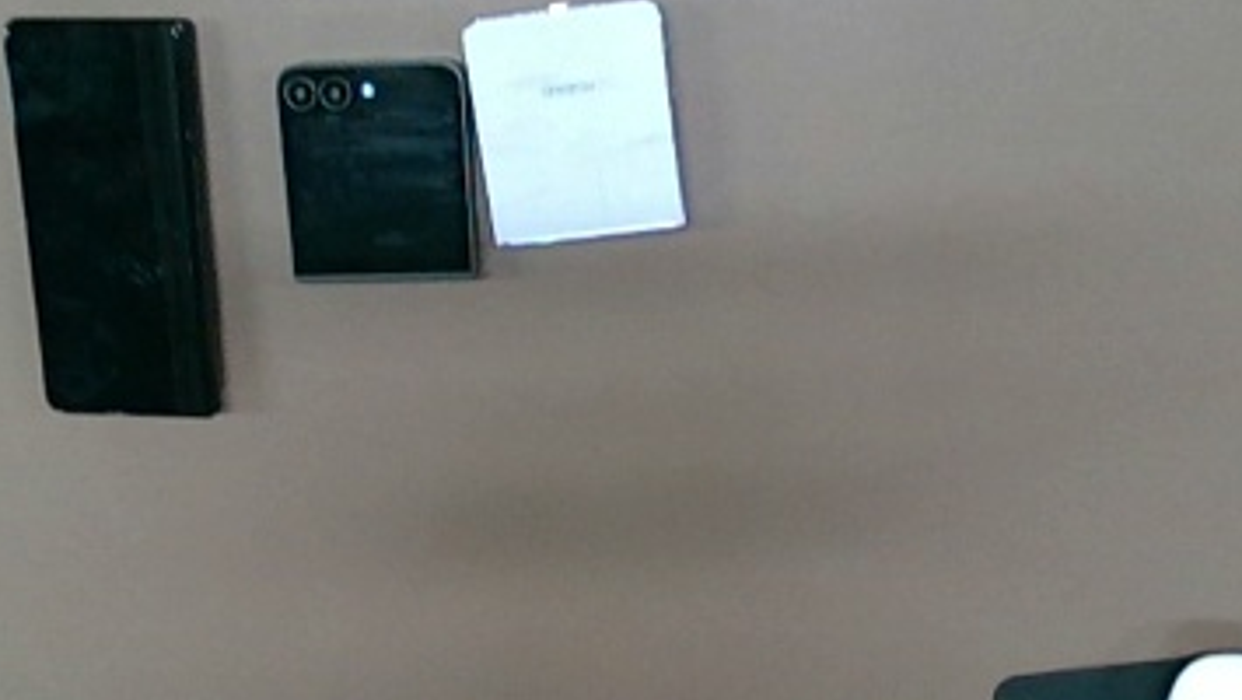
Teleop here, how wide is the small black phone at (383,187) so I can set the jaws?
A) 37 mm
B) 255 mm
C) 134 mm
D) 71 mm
D
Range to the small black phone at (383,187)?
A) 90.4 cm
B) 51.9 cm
B
